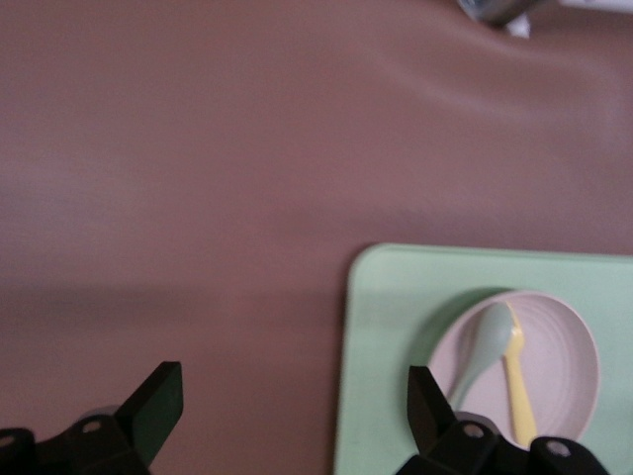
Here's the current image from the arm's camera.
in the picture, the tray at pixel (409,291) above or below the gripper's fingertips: Above.
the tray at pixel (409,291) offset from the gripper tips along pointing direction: 19.9cm.
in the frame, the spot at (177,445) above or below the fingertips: Below.
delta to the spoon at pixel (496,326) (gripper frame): Right: 18.0cm, down: 3.7cm and forward: 20.1cm.
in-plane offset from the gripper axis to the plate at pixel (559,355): Right: 26.3cm and down: 7.8cm.
